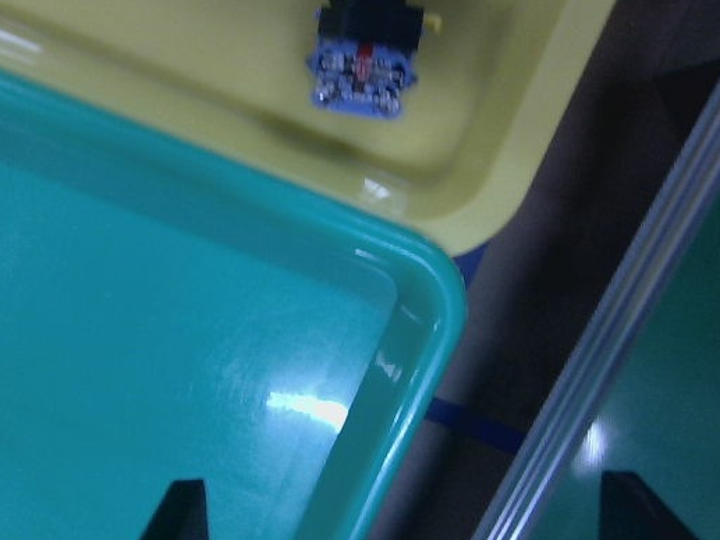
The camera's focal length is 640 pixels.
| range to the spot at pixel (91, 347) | 24.9 cm |
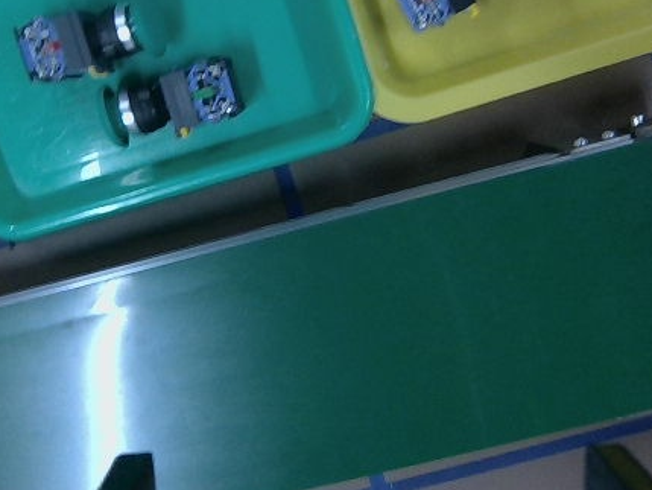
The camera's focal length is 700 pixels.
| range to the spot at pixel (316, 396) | 39.4 cm |
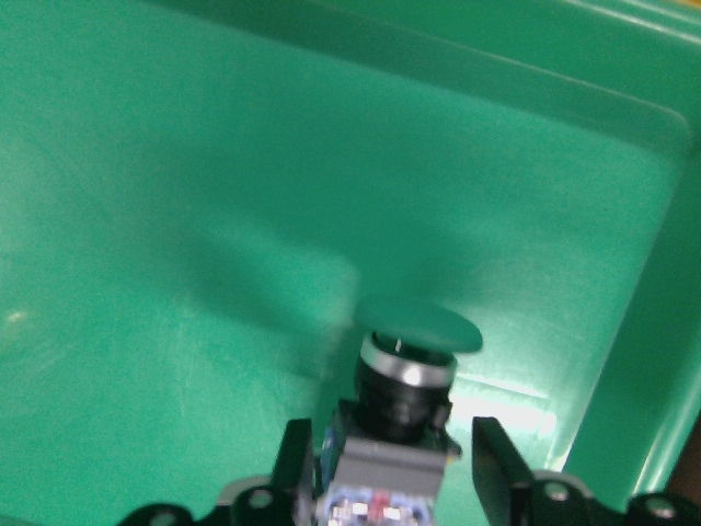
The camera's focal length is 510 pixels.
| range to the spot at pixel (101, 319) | 18.2 cm |
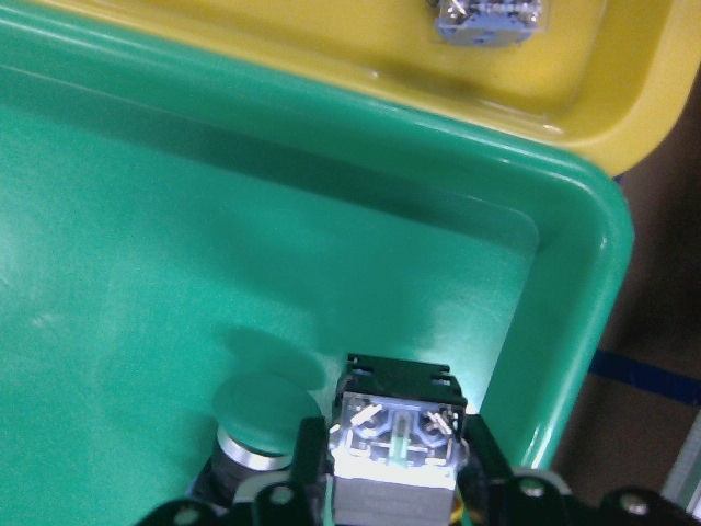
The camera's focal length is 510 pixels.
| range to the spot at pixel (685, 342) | 19.1 cm |
